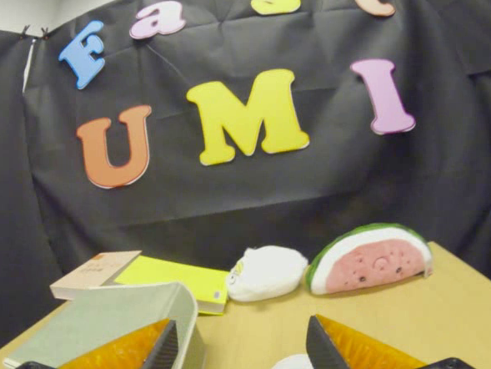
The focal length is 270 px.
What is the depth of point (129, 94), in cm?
80.6
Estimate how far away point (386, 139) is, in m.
0.738
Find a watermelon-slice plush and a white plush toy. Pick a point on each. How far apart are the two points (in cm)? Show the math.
Watermelon-slice plush: pixel (370, 259), depth ≈ 51.2 cm
White plush toy: pixel (267, 272), depth ≈ 55.8 cm
Offset across the image ≈ 21.9 cm
Depth offset = 55.8 - 51.2 = 4.6 cm
Distance = √(offset across the image² + depth offset²) = √(21.9² + 4.6²) = 22.4 cm
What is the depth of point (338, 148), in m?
0.765
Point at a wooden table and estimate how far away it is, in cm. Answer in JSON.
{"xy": [452, 320], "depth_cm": 32.5}
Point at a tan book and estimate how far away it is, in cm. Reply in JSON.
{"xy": [94, 272], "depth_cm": 59.0}
